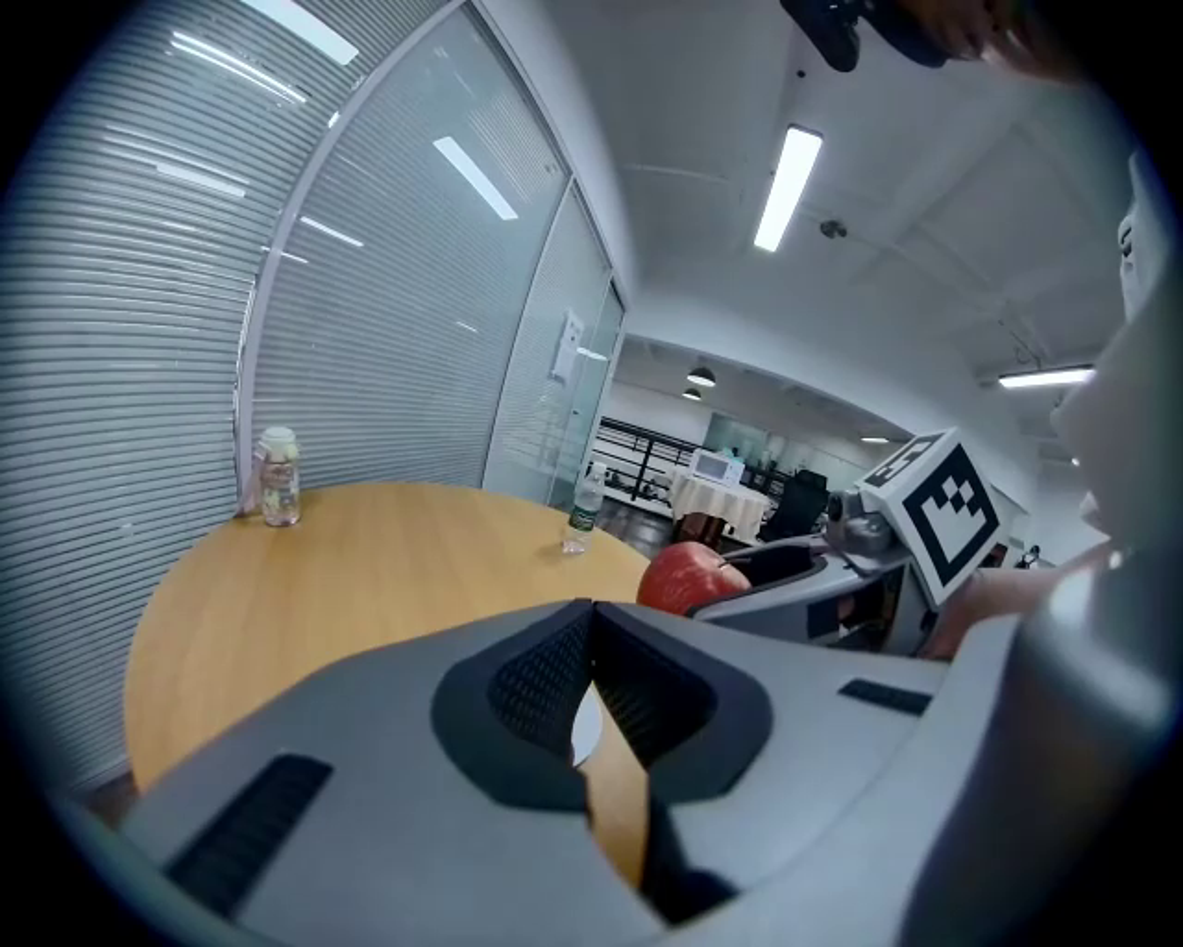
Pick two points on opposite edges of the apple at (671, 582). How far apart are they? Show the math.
Actual size ≈ 6.1 cm
Opposite edges: (636, 597), (724, 561)
Apparent size = √((724 - 636)² + (597 - 561)²) = 95 px
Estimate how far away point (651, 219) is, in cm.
241.9
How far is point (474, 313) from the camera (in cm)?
98.8
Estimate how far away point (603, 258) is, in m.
1.962
